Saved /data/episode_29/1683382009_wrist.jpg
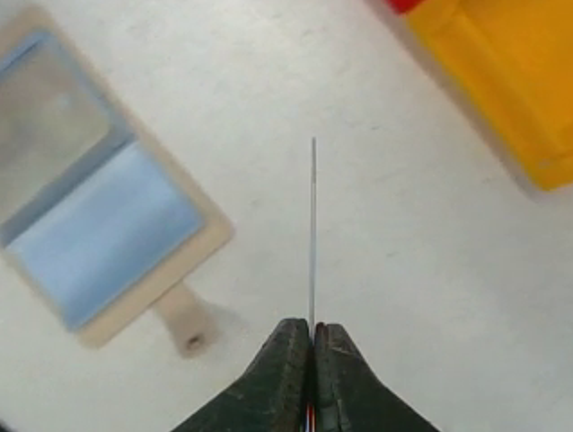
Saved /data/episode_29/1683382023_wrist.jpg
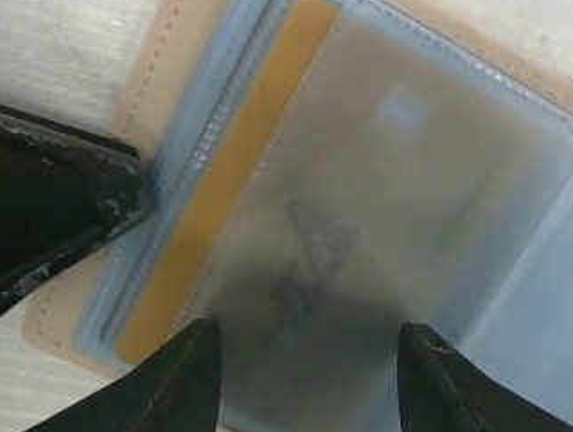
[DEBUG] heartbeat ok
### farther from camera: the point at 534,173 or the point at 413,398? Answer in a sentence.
From the camera's viewpoint, the farther of the point at 534,173 and the point at 413,398 is the point at 534,173.

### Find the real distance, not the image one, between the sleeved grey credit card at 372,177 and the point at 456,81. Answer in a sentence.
A straight line from the sleeved grey credit card at 372,177 to the point at 456,81 would be 1.0 inches long.

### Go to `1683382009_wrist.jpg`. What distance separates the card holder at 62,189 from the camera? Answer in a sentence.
Looking through the camera, the card holder at 62,189 is about 15.3 inches away.

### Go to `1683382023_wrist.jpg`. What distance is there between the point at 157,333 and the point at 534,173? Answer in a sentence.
Measured point to point, the point at 157,333 and the point at 534,173 are 3.6 inches apart.

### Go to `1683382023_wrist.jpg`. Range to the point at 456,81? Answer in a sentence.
The camera sees the point at 456,81 at a depth of 5.8 inches.

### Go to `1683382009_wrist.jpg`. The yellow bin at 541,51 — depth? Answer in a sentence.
The yellow bin at 541,51 appears at a camera distance of 15.4 inches.

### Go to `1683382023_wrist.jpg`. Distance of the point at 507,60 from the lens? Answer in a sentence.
In camera coordinates, the point at 507,60 has a depth of 5.7 inches.

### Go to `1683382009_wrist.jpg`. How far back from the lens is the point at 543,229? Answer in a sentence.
From where the picture was taken, the point at 543,229 is about 16.0 inches away.

